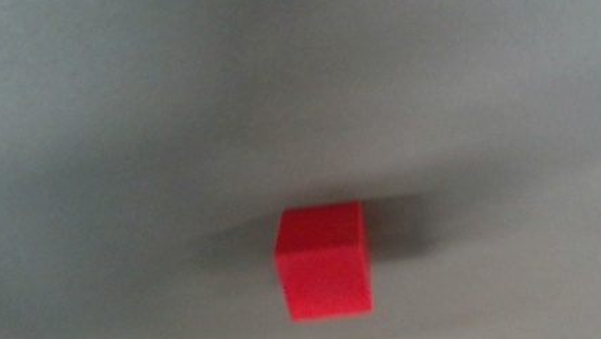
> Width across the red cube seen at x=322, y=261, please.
roughly 36 mm
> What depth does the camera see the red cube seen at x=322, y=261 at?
roughly 209 mm
